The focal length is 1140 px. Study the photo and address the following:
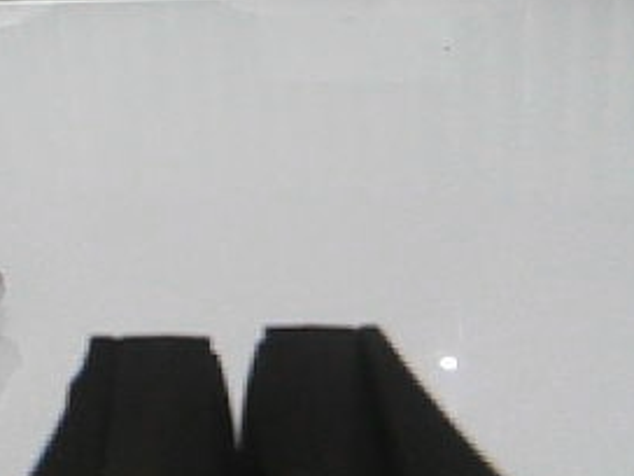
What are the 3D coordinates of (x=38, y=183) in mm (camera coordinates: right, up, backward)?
(-148, 28, -601)

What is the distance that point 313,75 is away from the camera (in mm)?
718

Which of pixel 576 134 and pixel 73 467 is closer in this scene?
pixel 73 467

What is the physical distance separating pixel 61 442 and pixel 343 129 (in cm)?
55.1

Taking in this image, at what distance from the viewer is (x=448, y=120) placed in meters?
0.65

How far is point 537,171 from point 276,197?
132 millimetres

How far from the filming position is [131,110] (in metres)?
0.68

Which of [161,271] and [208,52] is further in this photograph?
[208,52]

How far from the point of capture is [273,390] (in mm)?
110

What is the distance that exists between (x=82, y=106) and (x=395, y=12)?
0.25m

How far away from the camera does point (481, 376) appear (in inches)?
17.59

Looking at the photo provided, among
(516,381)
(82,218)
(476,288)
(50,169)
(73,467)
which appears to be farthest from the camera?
(50,169)

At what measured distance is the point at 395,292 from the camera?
1.638ft

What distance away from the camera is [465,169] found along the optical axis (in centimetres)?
59.7

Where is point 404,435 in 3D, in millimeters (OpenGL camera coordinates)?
(7, -16, -100)

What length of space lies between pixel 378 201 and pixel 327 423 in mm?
468

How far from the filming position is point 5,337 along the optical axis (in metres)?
0.47

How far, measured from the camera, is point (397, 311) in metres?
0.49

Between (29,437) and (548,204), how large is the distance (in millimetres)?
273

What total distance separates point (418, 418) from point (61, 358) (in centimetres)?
37.6

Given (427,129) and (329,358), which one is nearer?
(329,358)

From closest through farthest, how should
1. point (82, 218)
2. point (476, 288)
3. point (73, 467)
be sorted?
1. point (73, 467)
2. point (476, 288)
3. point (82, 218)

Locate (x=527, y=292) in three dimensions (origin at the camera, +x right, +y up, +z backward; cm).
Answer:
(8.7, -2.2, -49.7)
